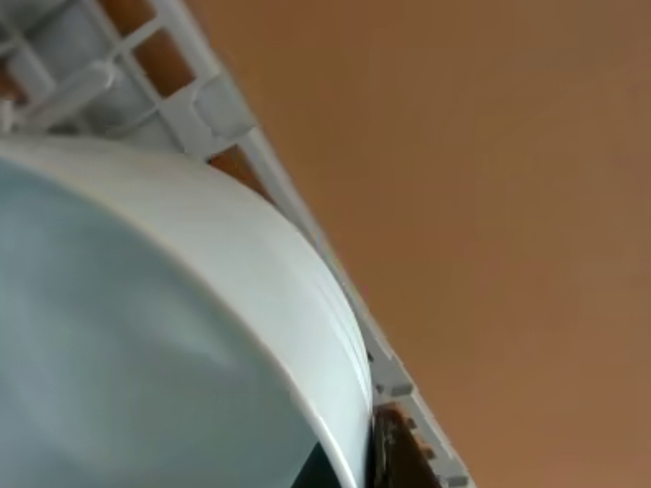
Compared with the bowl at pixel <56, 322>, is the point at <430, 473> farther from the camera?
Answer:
nope
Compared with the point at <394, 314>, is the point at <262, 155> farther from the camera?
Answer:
nope
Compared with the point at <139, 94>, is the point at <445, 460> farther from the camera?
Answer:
yep
